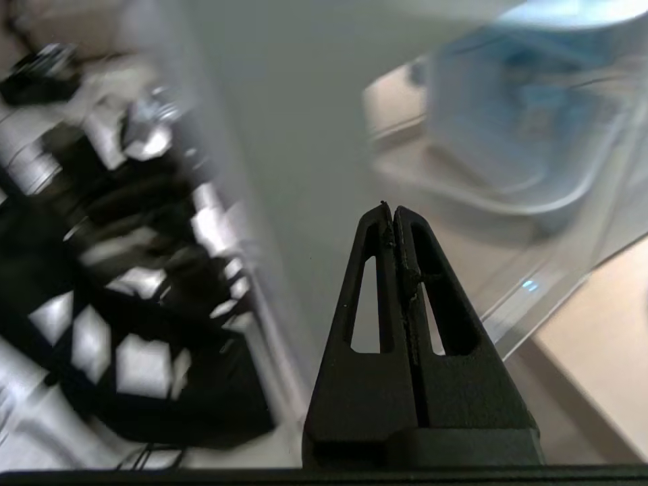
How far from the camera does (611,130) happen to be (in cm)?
38.8

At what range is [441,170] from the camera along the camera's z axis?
2.355ft

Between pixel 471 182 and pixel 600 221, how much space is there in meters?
0.240

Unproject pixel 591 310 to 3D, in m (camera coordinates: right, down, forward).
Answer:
(0.325, 0.082, 0.514)

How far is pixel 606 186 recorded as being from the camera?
1.388 ft

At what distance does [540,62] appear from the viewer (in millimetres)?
446

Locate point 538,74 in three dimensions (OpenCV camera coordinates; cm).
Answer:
(22.9, -17.9, 45.5)

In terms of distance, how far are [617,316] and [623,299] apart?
2.8 cm

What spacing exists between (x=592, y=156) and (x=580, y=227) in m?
0.093

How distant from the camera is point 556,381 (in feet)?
1.620

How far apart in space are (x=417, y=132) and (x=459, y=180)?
14.0 centimetres

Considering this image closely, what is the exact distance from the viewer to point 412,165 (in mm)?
748

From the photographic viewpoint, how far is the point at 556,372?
488mm

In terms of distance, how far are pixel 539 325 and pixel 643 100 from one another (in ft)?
0.909

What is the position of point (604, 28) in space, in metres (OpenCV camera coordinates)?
(0.236, -0.181, 0.355)

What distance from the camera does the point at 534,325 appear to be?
0.518 metres

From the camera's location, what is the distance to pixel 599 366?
1.528 ft

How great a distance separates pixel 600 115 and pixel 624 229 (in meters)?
0.201
